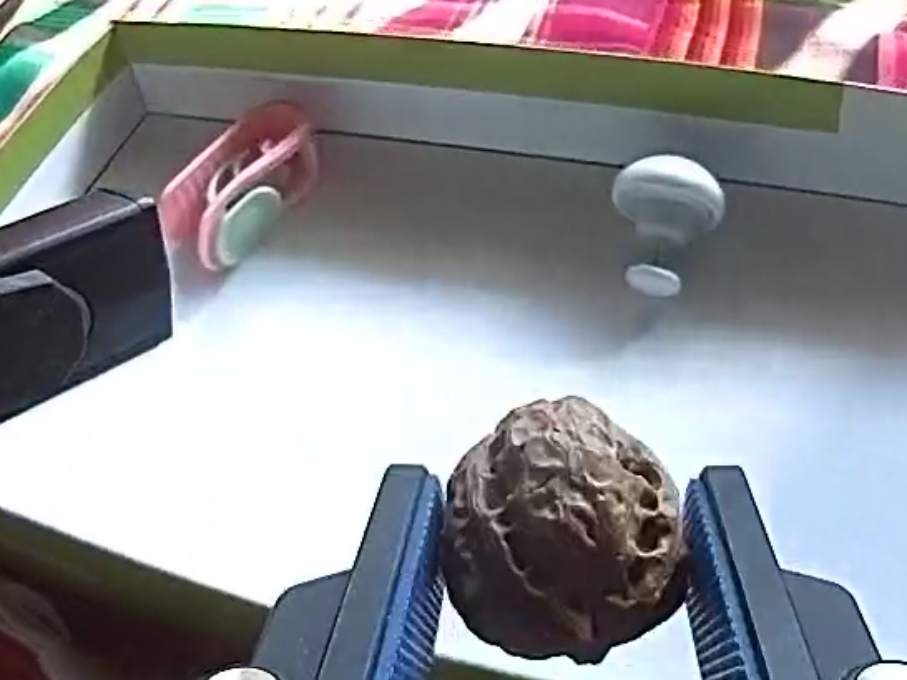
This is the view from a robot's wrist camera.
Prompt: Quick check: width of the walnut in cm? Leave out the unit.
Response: 2.6

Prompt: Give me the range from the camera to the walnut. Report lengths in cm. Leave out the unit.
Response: 10.5

